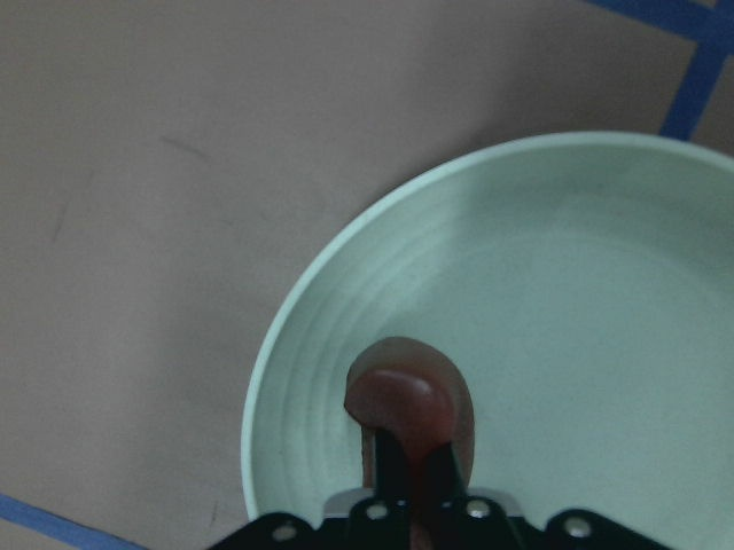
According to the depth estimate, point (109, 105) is 17 cm from the camera.
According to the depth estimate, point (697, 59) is 16 cm from the camera.
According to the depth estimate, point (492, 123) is 17 cm from the camera.
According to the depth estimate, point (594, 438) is 18 cm from the camera.
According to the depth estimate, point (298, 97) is 17 cm from the camera.
